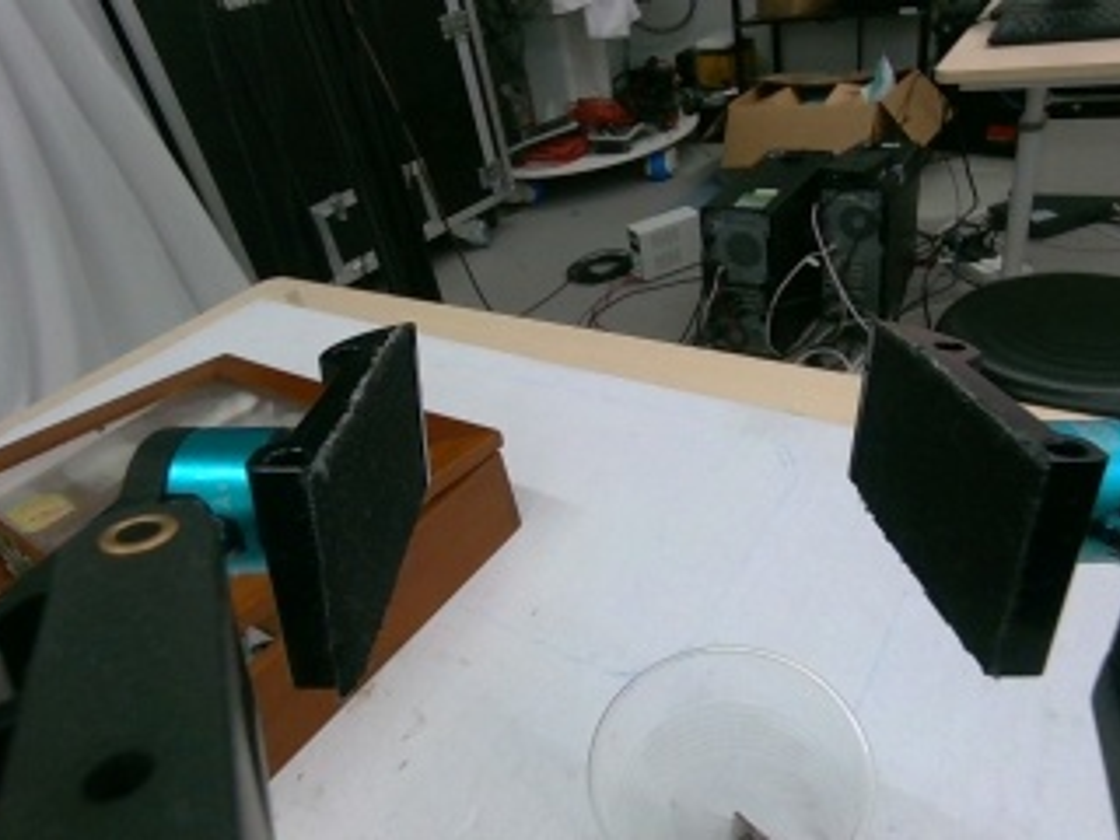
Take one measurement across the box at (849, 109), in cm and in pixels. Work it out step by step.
Real size ≈ 69.2 cm
Opposite edges: (728, 124), (943, 99)
Apparent size = √((943 - 728)² + (124 - 99)²) = 216 px
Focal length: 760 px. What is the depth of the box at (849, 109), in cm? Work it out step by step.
Distance = focal length × real size / apparent size = 760 × 69.2 / 216 = 243.5 cm
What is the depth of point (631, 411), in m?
0.487
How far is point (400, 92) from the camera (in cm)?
236.5
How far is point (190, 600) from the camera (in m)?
0.061
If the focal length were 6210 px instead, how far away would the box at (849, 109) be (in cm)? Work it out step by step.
Distance = focal length × real size / apparent size = 6210 × 69.2 / 216 = 1989.5 cm
